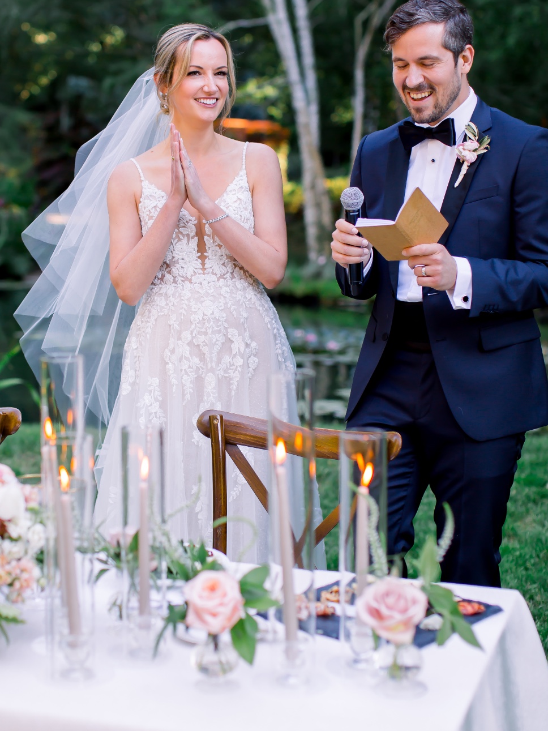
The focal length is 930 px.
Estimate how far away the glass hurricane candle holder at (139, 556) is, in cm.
147.9
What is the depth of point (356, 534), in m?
1.428
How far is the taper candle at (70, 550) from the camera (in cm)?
139.5
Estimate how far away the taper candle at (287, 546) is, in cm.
139.1
